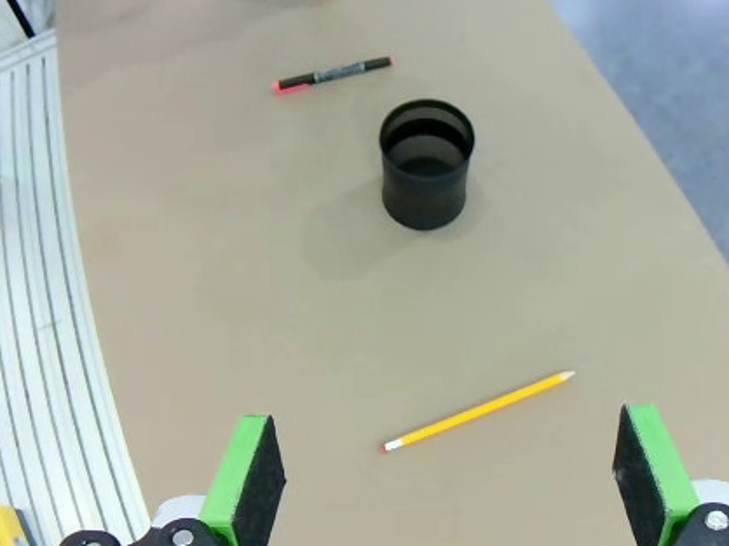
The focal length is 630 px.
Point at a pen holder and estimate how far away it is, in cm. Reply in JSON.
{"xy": [428, 138], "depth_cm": 59.6}
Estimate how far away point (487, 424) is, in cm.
53.2
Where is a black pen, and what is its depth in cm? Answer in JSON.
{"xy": [295, 82], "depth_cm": 66.4}
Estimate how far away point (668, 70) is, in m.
1.957
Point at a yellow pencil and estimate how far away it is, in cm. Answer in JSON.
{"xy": [555, 379], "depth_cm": 54.4}
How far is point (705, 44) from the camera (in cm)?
202.6
